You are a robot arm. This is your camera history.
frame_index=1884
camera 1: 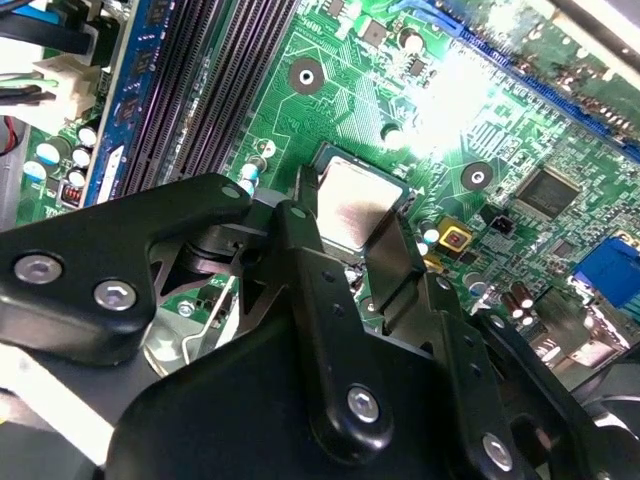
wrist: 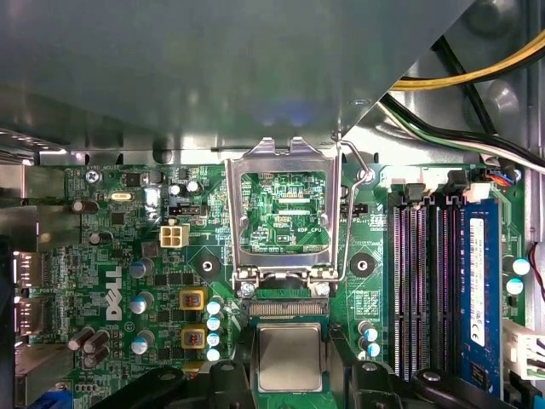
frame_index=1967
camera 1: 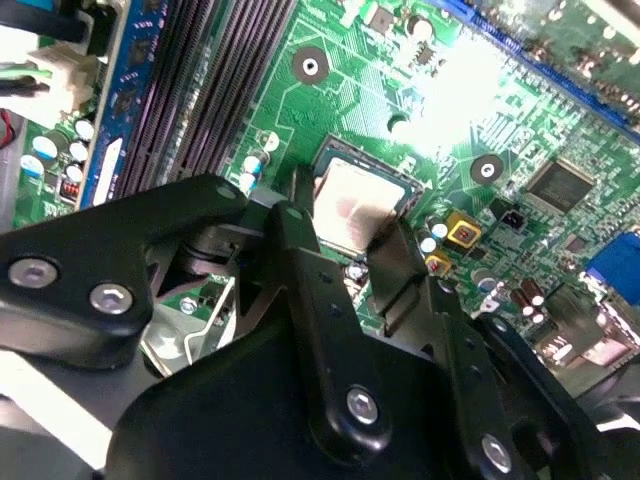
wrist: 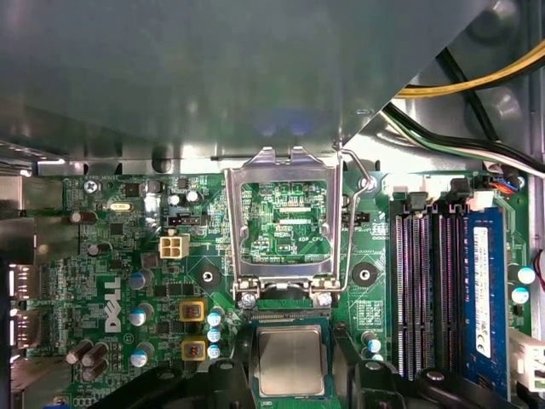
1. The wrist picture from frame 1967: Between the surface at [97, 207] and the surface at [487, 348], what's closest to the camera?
the surface at [487, 348]
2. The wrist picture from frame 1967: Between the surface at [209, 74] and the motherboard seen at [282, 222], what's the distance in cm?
about 10.1 cm
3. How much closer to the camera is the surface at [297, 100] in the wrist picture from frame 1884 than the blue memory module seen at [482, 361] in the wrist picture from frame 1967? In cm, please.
4.6 cm
